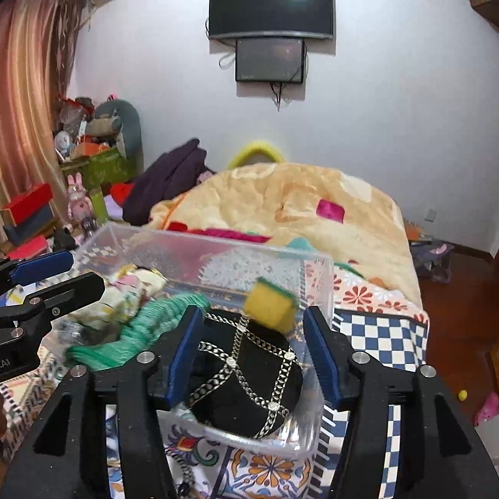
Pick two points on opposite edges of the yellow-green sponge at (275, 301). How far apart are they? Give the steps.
Actual size ≈ 3.3 cm
Edges: (263, 326), (282, 288)
Size in the image = √((282 − 263)² + (326 − 288)²) = 42 px
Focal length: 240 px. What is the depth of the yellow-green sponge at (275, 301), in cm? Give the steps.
Depth = focal length × actual size / size in the image = 240 × 3.3 / 42 = 18.9 cm
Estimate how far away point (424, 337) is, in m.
0.216
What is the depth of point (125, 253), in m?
0.271
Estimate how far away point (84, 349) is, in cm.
10.8
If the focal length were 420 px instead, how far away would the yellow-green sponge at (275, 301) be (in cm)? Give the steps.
Depth = focal length × actual size / size in the image = 420 × 3.3 / 42 = 33.0 cm
